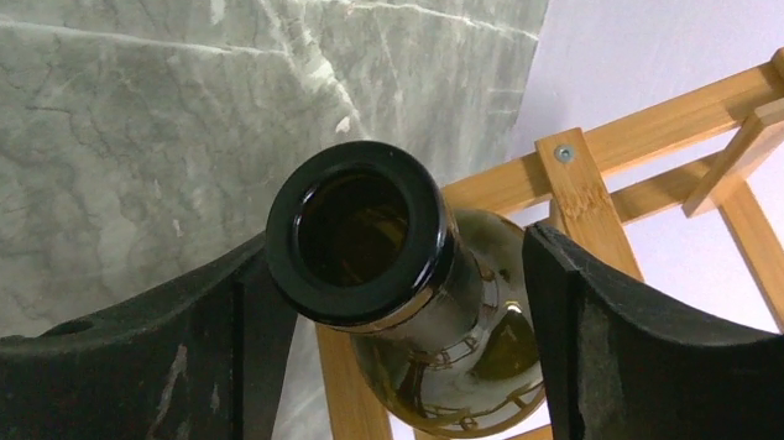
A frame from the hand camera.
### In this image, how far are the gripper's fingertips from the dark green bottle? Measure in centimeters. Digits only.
6.9

